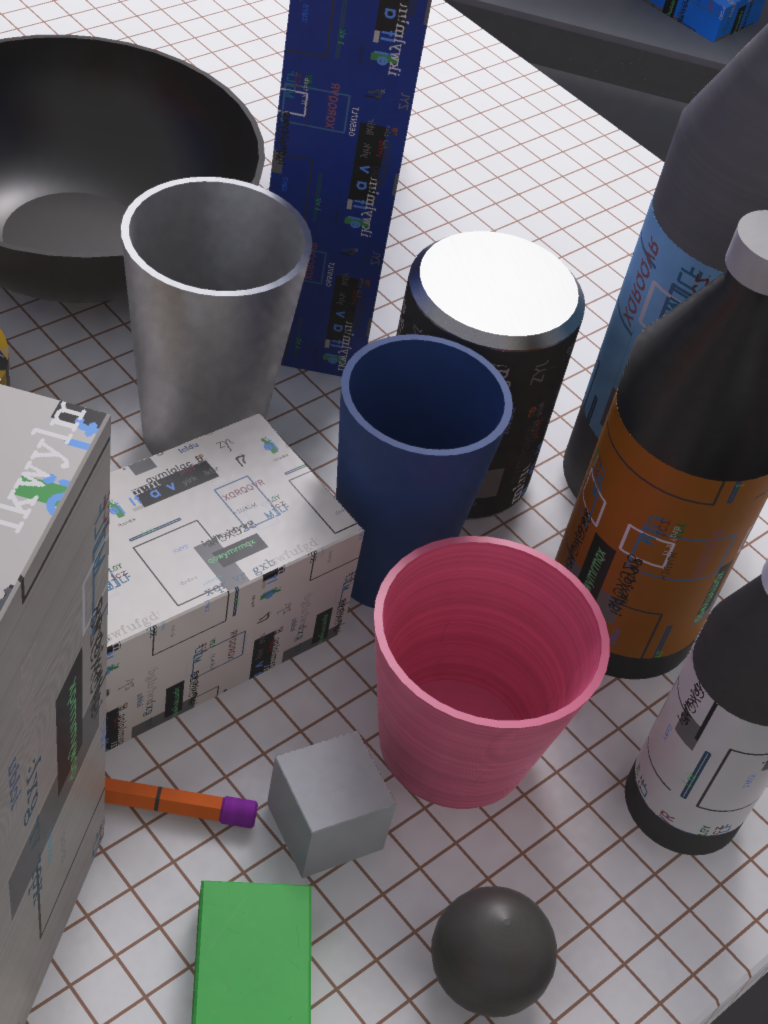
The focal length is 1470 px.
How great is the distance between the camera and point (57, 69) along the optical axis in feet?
2.52

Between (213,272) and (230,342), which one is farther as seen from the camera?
(213,272)

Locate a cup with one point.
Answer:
[203,332]

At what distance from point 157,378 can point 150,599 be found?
0.12 metres

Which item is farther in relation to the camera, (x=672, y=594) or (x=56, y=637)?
(x=672, y=594)

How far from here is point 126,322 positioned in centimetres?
71.5

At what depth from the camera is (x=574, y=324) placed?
59.5 centimetres

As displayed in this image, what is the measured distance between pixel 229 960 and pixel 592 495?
22.0cm

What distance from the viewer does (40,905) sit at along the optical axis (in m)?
0.45

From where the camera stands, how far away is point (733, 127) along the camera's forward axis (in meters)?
0.53

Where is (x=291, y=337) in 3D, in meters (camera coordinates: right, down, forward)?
(-0.044, -0.083, 0.696)

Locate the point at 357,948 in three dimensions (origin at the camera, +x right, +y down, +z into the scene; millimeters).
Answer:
(-9, 153, 517)

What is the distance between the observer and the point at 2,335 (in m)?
0.53

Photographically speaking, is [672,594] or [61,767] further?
[672,594]

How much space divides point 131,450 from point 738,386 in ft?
0.93

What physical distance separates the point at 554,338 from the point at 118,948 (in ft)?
0.93

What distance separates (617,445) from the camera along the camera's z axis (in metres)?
0.54

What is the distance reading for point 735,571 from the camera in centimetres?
66.5
